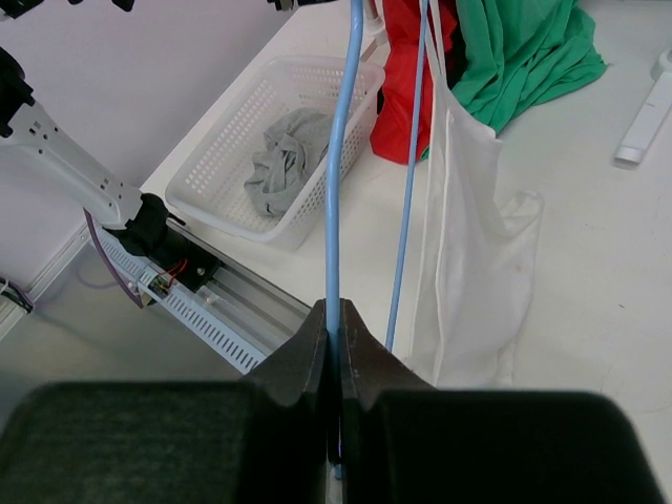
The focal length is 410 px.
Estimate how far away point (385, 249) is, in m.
0.601
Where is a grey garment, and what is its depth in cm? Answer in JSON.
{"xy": [297, 141], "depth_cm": 65.8}
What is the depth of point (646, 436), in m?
0.398
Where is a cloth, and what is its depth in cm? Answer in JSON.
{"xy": [532, 55], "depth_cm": 61.2}
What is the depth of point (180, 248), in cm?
69.7
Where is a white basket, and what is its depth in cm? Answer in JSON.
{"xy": [206, 189], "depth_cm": 73.1}
